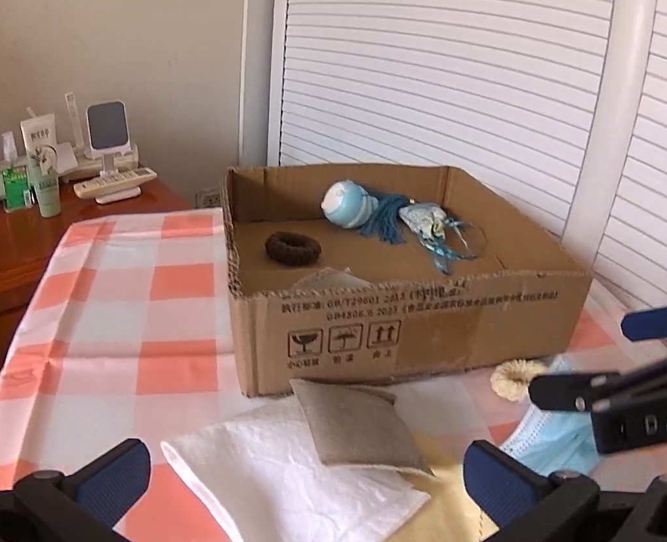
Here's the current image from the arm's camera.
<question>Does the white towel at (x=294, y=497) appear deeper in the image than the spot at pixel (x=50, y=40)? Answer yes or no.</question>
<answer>no</answer>
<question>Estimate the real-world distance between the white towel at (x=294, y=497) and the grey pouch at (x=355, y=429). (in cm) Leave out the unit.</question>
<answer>4.5</answer>
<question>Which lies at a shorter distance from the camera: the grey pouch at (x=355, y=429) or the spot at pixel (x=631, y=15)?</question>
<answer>grey pouch at (x=355, y=429)</answer>
